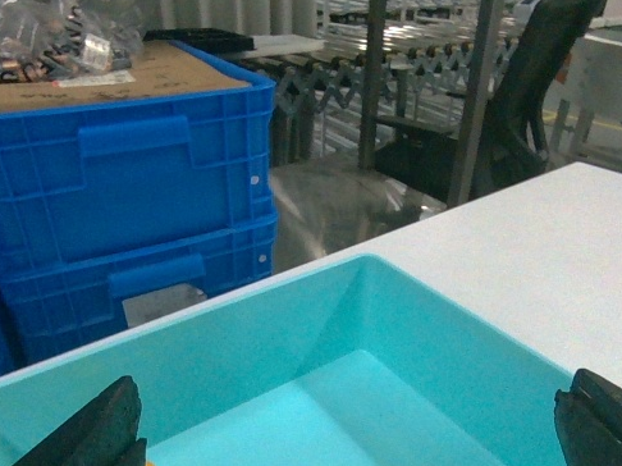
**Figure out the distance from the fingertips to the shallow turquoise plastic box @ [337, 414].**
About 0.33 meters.

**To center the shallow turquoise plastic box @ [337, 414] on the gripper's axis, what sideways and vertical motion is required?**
0.01 meters to the right, then 0.25 meters down.

